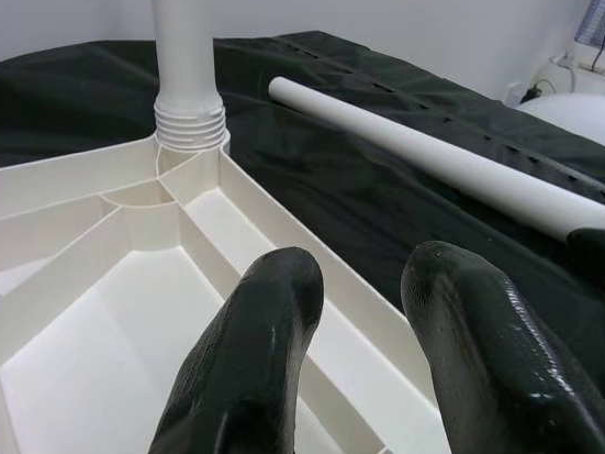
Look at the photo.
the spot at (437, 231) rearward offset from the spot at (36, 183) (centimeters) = 4.7
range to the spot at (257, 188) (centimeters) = 26.7
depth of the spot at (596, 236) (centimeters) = 29.1
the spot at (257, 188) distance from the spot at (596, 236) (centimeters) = 22.9
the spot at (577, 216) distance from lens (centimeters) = 30.1
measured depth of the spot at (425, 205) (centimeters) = 32.0
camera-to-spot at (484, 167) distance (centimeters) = 34.0
